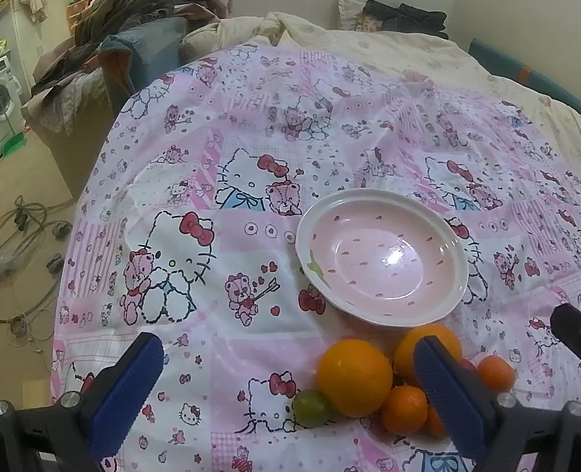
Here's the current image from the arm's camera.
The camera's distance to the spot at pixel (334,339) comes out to 0.252 m.
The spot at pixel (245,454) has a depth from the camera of 0.172 m.
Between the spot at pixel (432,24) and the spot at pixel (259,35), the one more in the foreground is the spot at pixel (259,35).
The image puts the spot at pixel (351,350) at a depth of 0.208 m.
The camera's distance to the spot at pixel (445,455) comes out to 0.171 m.
